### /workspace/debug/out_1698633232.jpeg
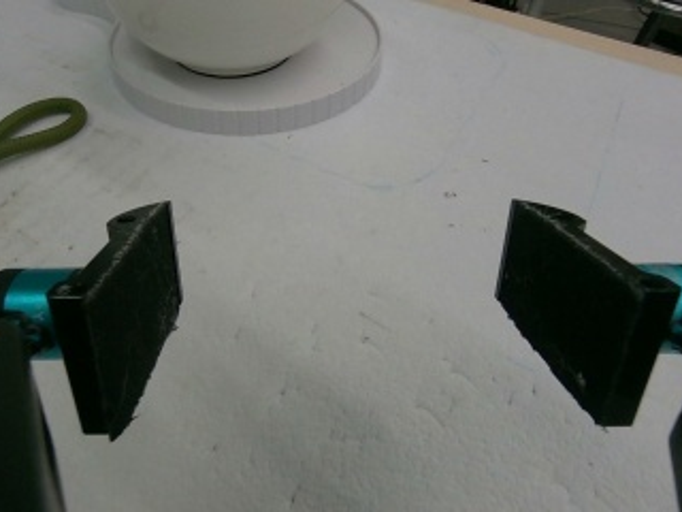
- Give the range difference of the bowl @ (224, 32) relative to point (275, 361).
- approximately 4.8 centimeters
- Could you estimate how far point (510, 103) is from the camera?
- approximately 27.6 centimeters
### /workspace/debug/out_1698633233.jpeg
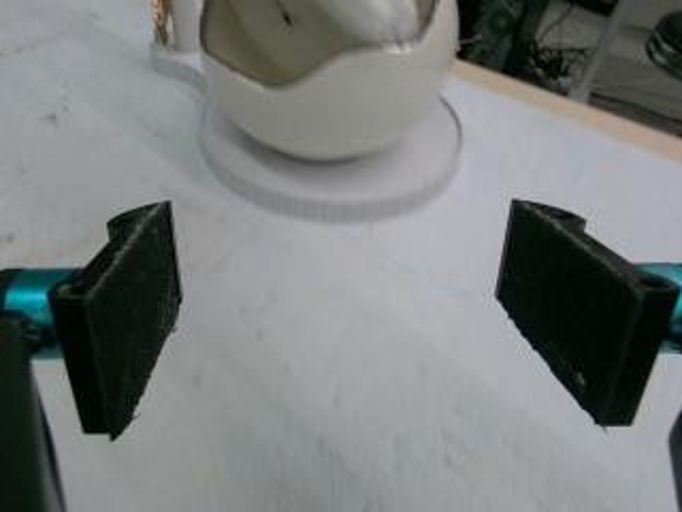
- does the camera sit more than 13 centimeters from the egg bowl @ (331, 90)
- yes
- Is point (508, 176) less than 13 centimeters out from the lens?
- no
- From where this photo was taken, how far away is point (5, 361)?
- approximately 6.0 centimeters
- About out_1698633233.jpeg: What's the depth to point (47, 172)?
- approximately 25.6 centimeters
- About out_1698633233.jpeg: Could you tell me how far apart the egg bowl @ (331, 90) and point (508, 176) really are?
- approximately 14.2 centimeters
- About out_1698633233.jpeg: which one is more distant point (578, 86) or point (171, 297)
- point (578, 86)
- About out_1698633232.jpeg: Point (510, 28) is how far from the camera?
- approximately 33.4 centimeters
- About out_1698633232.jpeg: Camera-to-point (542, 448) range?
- approximately 15.3 centimeters
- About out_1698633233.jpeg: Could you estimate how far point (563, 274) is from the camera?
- approximately 9.2 centimeters
